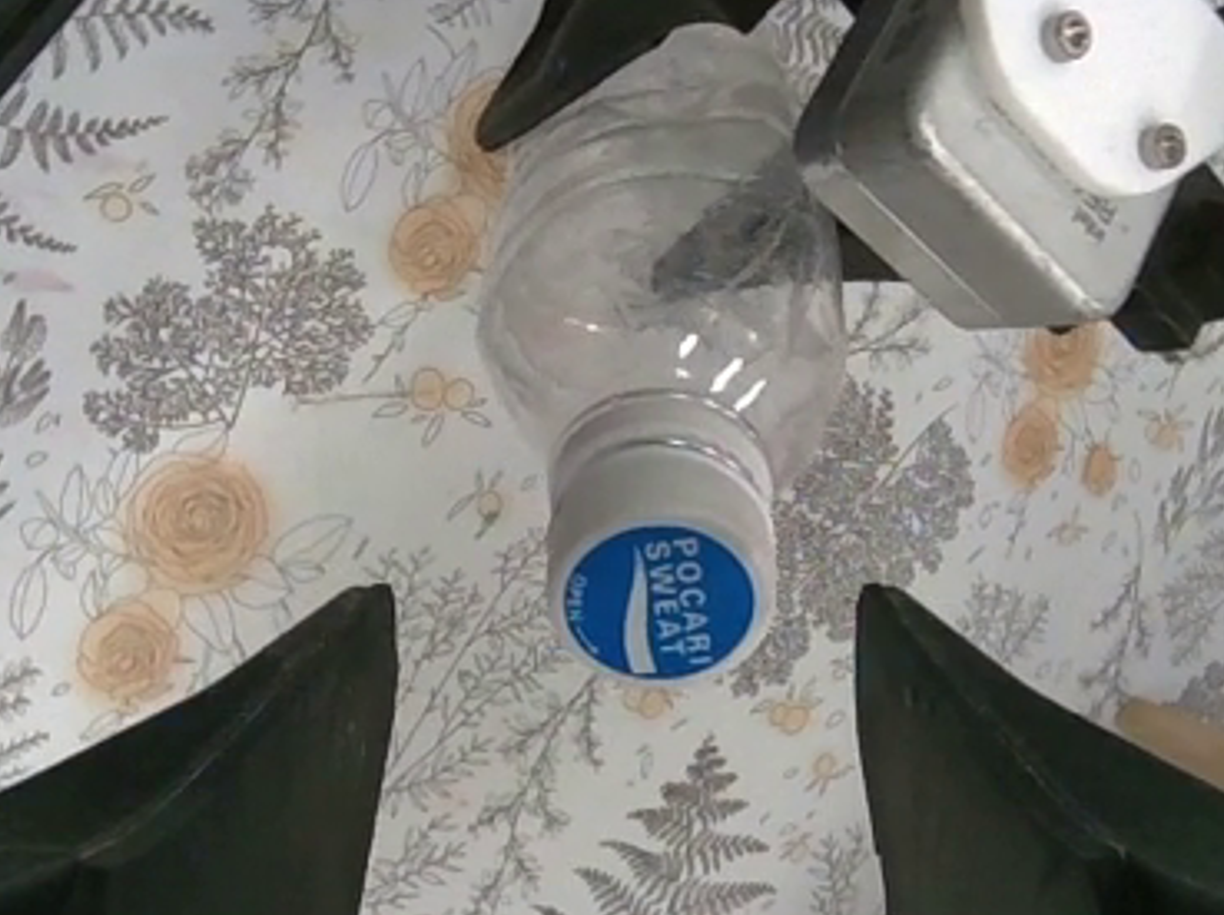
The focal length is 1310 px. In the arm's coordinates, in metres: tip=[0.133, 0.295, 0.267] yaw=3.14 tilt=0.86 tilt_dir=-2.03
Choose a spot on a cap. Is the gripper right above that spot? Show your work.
Cap: pixel (658, 542)
Where the gripper would land: (567, 589)
Offset right in the picture ≈ 0.009 m
Offset up in the picture ≈ 0.007 m
Picture right, in the arm's axes = (cos(yaw), sin(yaw)) = (cos(3.14), sin(3.14)) = (-1.000, 0.002)
Picture up, in the arm's axes = (-sin(yaw), cos(yaw)) = (-0.002, -1.000)
Move = offset right · picture right + offset up · picture up = 0.009 · (-1.000, 0.002) + 0.007 · (-0.002, -1.000) = (-0.009, -0.007) m
Goal = tip + move = (0.133, 0.295) + (-0.009, -0.007) = (0.124, 0.288) m
Length of the move = √((-0.009)² + (-0.007)²) = 0.011 m
Lined up (within 0.02 m)? 0.011 < 0.02, so yes
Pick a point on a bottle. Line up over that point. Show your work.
Bottle: pixel (658, 303)
Where the gripper would land: (567, 589)
Offset right in the picture ≈ 0.025 m
Offset up in the picture ≈ 0.035 m
Picture right, in the arm's axes = (cos(yaw), sin(yaw)) = (cos(3.14), sin(3.14)) = (-1.000, 0.002)
Picture up, in the arm's axes = (-sin(yaw), cos(yaw)) = (-0.002, -1.000)
Move = offset right · picture right + offset up · picture up = 0.025 · (-1.000, 0.002) + 0.035 · (-0.002, -1.000) = (-0.025, -0.035) m
Goal = tip + move = (0.133, 0.295) + (-0.025, -0.035) = (0.108, 0.260) m
Length of the move = √((-0.025)² + (-0.035)²) = 0.043 m
Lined up before the move (within 0.02 m)? 0.043 ≥ 0.02, so no
